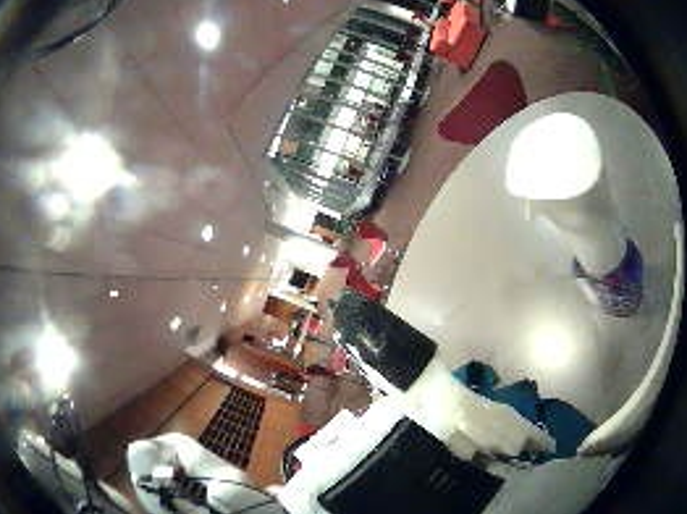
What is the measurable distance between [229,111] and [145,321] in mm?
3395

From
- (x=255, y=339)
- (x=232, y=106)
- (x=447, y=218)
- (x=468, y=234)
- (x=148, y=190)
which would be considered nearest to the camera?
(x=468, y=234)

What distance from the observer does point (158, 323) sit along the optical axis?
2.240 m

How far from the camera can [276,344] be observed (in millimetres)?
5190

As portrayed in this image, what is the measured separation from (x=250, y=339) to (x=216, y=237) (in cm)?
341.6

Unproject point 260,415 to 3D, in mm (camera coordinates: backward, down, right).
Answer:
(-2993, 3063, -1513)

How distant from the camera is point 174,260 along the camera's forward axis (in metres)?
2.366

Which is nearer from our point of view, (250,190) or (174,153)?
(174,153)

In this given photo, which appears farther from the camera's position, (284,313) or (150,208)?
(284,313)

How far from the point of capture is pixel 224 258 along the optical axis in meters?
3.728

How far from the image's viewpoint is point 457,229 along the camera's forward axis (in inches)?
21.03

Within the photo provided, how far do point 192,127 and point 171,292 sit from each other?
2.460 m

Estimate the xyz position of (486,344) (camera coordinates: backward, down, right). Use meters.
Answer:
(-0.308, 0.159, 0.266)

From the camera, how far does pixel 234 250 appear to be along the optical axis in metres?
4.020

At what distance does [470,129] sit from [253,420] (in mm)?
4697

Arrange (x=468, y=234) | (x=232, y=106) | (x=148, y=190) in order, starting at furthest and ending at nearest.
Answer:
(x=232, y=106)
(x=148, y=190)
(x=468, y=234)

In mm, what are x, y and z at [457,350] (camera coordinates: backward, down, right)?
(-370, 193, 243)

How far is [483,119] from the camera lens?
24.76 inches

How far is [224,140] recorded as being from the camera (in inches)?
99.19

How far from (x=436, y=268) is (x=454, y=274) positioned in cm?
9.3

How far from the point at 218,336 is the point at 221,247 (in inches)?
98.11

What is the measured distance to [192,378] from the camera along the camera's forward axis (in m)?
2.947
